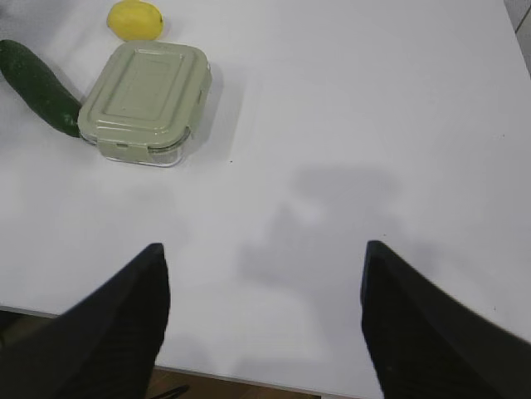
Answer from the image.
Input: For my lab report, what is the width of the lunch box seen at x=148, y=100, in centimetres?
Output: About 10.9 centimetres.
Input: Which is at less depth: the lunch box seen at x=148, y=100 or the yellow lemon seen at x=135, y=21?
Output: The lunch box is closest.
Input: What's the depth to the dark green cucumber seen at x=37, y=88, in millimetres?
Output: Approximately 410 millimetres.
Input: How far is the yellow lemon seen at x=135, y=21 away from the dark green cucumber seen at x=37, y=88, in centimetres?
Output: Estimated: 14.2 centimetres.
